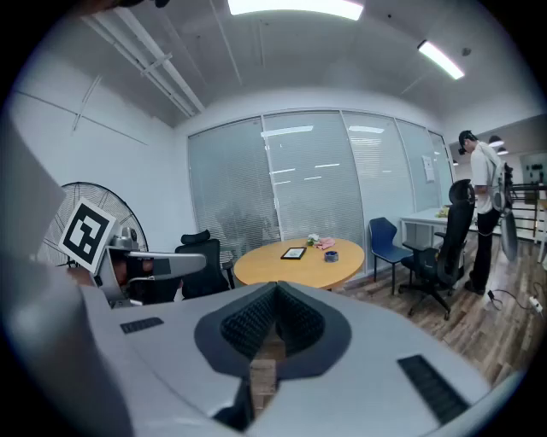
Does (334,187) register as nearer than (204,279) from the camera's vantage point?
No

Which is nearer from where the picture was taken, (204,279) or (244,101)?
(204,279)

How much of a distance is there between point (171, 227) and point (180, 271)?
1.713 metres

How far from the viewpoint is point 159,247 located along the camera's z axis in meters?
1.115

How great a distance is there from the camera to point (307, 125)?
1427 mm

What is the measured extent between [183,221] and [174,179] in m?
0.595

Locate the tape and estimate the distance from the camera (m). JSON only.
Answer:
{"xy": [332, 255], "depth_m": 0.736}

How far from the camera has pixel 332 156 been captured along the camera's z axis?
56.90 inches

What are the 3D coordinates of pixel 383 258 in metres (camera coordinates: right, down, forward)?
(1.212, 0.447, 1.174)

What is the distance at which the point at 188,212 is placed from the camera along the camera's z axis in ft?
4.917

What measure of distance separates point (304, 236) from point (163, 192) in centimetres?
182.4

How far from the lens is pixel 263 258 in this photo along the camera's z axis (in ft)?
3.343

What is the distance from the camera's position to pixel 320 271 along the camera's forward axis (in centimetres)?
65.8

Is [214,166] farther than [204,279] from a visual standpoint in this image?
Yes

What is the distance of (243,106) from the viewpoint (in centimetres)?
141.3

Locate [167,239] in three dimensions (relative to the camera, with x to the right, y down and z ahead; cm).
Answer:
(-128.9, 24.8, 126.1)

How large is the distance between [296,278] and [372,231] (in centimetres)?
132.1

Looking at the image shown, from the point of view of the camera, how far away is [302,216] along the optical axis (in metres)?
1.507
